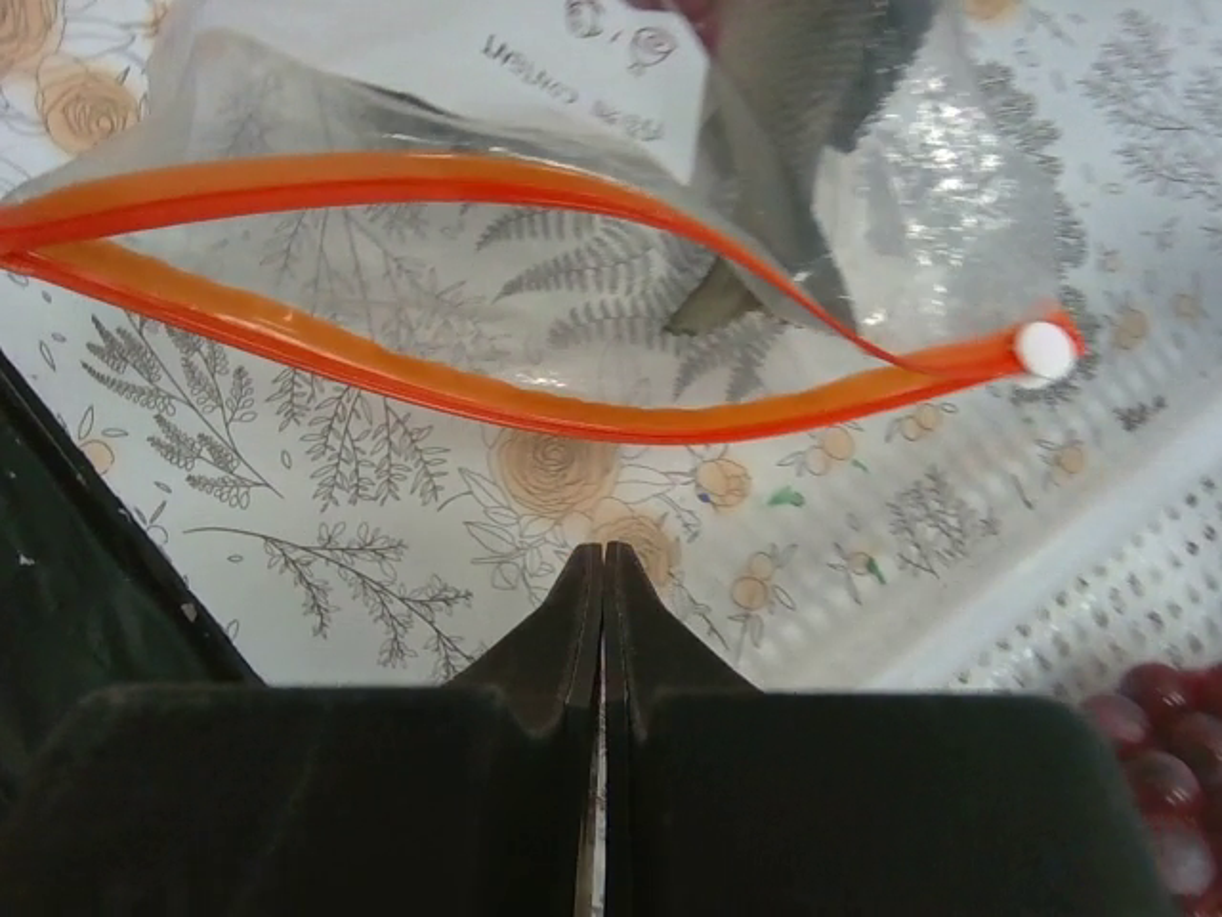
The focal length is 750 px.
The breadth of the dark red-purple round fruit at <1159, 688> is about 2.1cm.
